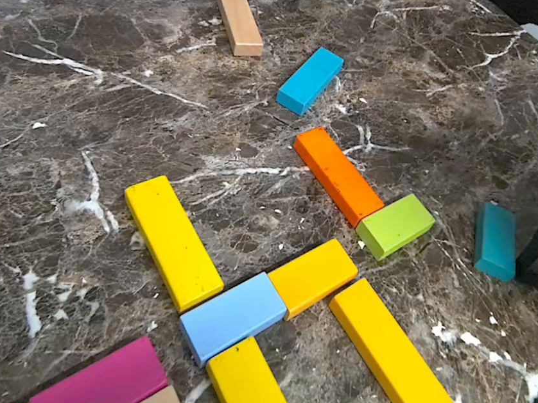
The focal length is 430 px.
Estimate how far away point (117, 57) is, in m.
0.391
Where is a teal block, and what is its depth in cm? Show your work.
Location: (495, 241)
Edge pixels: (493, 277), (498, 205)
Apparent size = √((498 − 493)² + (277 − 205)²) = 72 px
True size ≈ 6.4 cm
Distance = focal length × true size ÷ apparent size = 430 × 6.4 ÷ 72 = 38.2 cm
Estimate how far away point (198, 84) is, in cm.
39.8
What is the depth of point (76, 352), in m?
0.244
